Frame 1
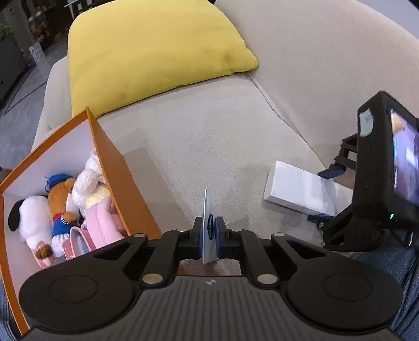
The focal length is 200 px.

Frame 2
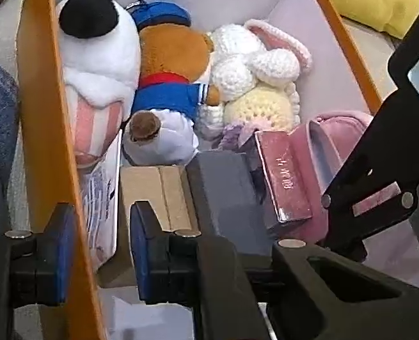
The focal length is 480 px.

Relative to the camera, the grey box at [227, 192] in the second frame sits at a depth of 259mm.
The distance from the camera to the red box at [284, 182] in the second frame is 261mm.
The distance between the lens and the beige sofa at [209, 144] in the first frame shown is 313mm.
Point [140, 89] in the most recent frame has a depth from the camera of 290mm.
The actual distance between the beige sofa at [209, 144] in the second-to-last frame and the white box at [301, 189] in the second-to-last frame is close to 157mm.
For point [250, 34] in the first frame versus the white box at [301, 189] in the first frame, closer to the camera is the white box at [301, 189] in the first frame.
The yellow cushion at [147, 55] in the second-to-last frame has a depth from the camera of 324mm.
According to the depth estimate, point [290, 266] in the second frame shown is 92mm from the camera.
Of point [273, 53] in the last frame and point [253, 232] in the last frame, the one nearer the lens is point [253, 232] in the last frame.
